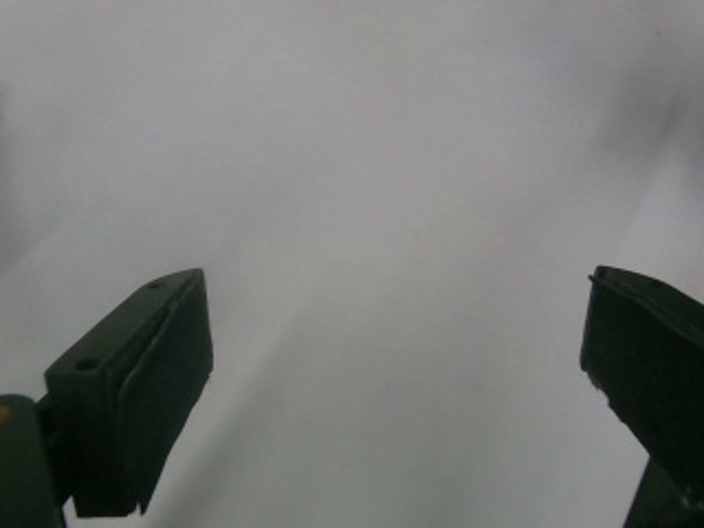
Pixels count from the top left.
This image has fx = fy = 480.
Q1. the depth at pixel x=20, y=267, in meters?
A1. Maybe 0.18 meters.

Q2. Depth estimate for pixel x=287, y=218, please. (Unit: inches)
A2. 8 inches.

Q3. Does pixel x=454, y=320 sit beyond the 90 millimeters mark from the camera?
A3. Yes.

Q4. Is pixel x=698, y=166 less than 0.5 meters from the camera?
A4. Yes.

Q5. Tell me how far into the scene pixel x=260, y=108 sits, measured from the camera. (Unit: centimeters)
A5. Estimated at 22 centimeters.

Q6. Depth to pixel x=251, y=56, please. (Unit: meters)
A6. Roughly 0.23 meters from the viewpoint.

